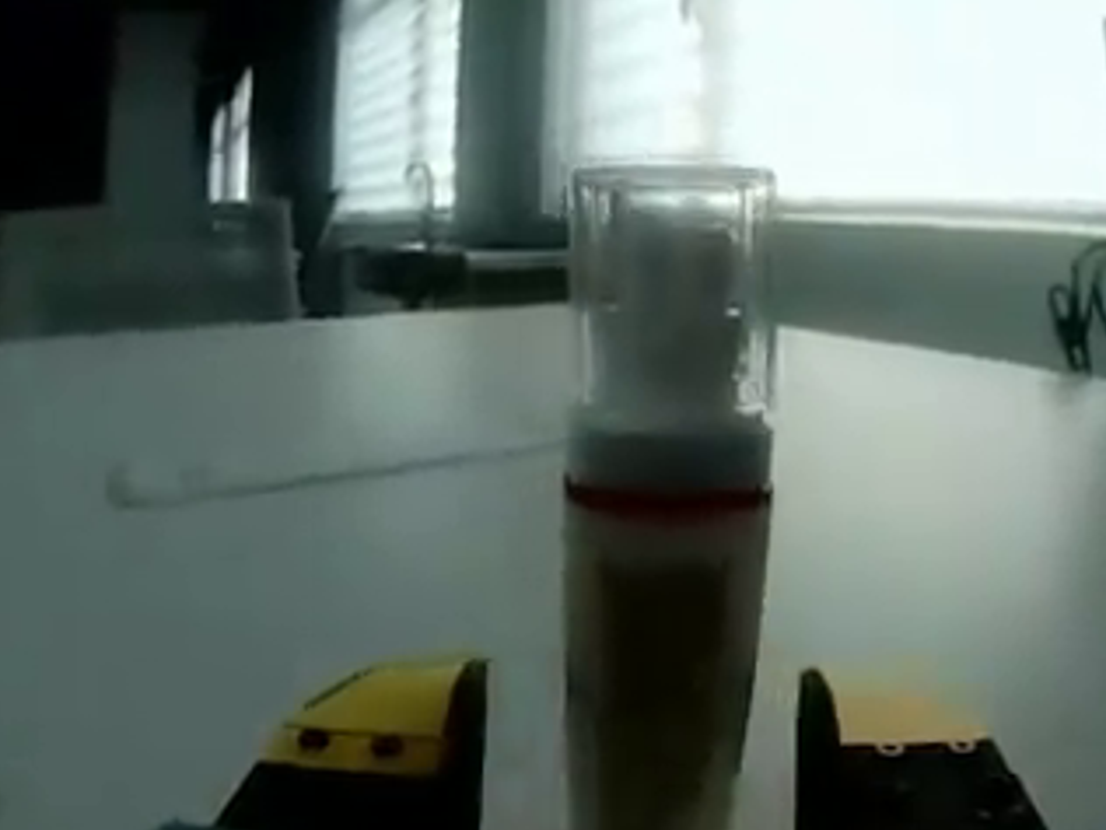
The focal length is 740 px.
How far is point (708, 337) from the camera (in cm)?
8.1
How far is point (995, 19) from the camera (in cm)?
107.9
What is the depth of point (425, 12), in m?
2.95
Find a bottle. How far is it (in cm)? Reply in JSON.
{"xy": [670, 436], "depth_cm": 8.7}
